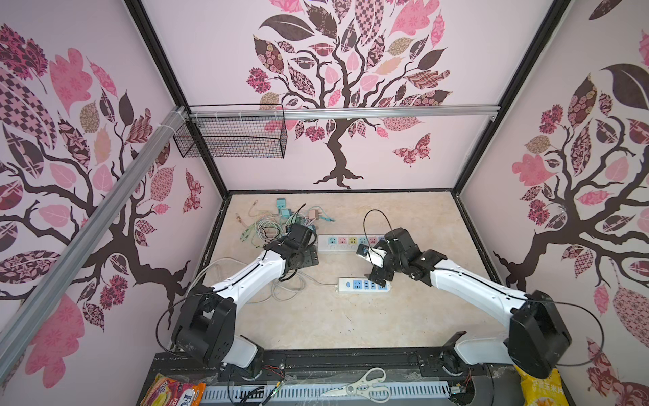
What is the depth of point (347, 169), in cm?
120.2
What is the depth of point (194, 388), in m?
0.699
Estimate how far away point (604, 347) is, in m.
0.433
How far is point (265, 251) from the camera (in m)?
0.603
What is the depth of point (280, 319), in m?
0.851
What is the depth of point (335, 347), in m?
0.801
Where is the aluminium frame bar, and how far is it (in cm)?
(124, 188), 63.4 cm
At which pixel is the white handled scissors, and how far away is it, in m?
(370, 385), 0.719 m
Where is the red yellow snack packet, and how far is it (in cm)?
(164, 390), 69.2 cm
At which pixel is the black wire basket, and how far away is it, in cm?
(255, 131), 96.8 cm
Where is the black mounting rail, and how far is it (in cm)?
(399, 365), 76.6 cm
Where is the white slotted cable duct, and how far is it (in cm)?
(429, 393), 71.1 cm
